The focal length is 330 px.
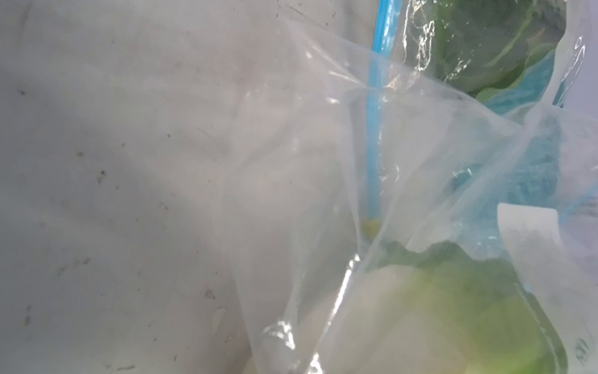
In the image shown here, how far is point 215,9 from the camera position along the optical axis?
125mm

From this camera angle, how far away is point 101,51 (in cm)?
9.4

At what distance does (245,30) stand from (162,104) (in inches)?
1.95

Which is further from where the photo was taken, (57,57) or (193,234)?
(193,234)

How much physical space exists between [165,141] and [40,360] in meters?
0.067

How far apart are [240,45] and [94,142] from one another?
0.221 ft

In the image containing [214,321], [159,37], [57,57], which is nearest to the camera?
[57,57]

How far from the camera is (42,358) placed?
0.274 ft

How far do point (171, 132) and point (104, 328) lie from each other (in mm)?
61

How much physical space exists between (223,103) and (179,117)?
0.020 m

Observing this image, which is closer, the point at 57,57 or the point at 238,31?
the point at 57,57

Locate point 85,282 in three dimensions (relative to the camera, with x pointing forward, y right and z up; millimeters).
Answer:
(91, -61, -26)

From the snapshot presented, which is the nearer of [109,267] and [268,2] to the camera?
[109,267]

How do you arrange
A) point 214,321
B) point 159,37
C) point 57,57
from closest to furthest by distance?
point 57,57, point 159,37, point 214,321

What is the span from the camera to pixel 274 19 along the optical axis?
0.149m

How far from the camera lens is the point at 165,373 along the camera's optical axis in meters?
0.112

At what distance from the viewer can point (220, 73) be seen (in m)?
0.127

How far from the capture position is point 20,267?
0.261ft

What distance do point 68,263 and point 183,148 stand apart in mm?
47

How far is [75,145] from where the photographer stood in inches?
3.51

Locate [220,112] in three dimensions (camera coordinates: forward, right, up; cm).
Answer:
(12.7, -3.0, 2.6)

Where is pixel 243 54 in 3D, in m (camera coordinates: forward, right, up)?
(0.135, -0.022, 0.049)

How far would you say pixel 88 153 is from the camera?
0.092 metres
